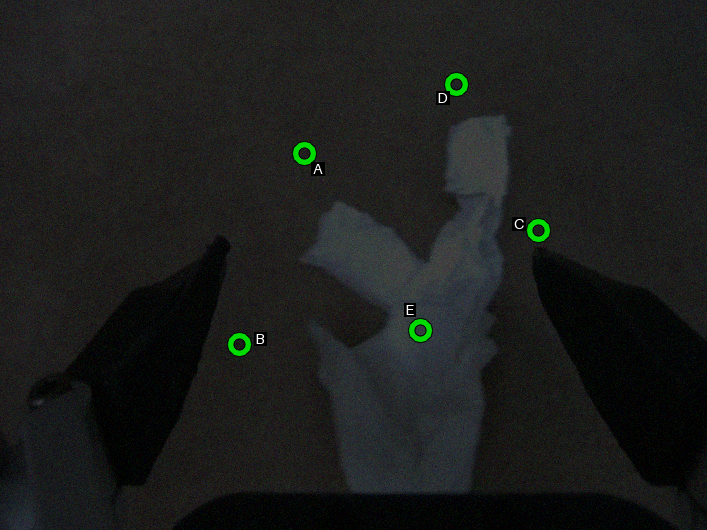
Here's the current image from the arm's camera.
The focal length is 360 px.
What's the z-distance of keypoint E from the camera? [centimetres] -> 19.5 cm
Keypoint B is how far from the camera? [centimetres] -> 21.4 cm
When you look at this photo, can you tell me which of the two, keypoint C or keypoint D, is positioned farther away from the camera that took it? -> keypoint D
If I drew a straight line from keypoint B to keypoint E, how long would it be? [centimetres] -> 10.6 cm
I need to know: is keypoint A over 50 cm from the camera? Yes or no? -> no
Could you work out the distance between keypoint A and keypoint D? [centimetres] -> 12.5 cm
